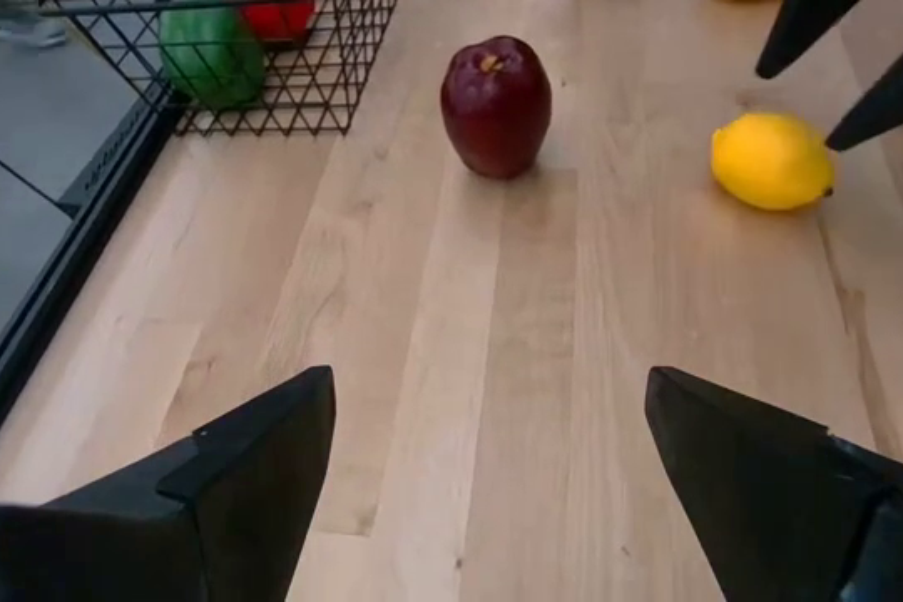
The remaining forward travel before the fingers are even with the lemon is 21.4 cm.
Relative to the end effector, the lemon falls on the right.
